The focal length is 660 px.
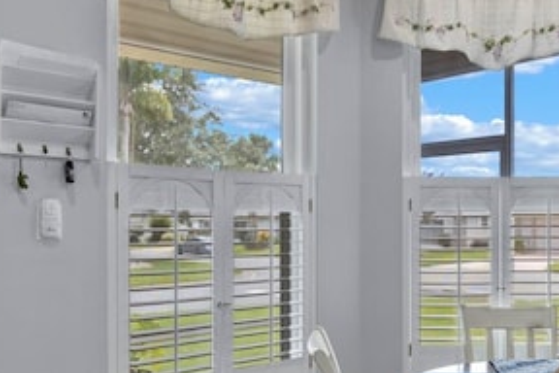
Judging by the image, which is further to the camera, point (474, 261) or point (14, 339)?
point (474, 261)

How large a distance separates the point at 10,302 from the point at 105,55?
0.85m

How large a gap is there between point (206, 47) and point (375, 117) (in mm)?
821

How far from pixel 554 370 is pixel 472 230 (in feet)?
2.61

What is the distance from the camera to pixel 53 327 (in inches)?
85.3

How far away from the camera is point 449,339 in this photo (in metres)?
2.89

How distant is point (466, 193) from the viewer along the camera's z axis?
115 inches

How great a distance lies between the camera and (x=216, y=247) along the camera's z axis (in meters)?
2.53

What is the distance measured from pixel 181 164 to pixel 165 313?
552 millimetres

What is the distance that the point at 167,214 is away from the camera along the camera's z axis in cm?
243

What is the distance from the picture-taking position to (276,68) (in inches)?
112

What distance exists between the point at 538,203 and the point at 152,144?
1677mm

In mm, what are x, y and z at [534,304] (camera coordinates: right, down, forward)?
(1158, 532, 2848)

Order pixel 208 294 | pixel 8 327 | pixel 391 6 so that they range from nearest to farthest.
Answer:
pixel 8 327 → pixel 208 294 → pixel 391 6

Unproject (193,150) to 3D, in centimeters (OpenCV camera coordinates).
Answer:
(-31, -13, 258)

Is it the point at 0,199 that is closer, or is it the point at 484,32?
the point at 0,199

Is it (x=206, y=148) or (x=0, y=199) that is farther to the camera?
(x=206, y=148)

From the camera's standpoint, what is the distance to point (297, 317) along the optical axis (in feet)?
9.02

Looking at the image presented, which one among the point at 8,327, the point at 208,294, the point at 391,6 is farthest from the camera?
the point at 391,6

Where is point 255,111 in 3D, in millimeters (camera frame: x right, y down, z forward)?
(-86, -302, 2778)

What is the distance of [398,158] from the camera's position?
2.96m

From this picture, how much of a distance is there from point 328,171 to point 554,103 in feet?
3.64

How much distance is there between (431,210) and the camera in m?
2.94
